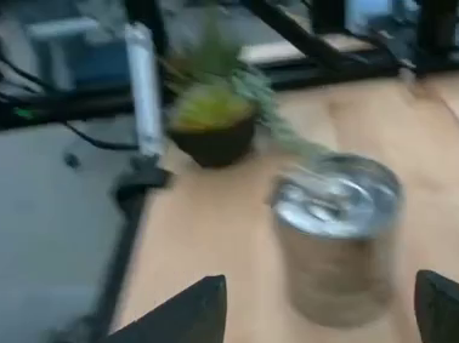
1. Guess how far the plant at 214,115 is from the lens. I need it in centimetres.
36.5
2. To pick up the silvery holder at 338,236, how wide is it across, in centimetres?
6.8
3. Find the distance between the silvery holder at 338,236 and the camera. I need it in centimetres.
20.9
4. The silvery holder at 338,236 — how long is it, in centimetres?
11.5
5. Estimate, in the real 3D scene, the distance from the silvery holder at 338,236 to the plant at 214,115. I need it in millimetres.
211
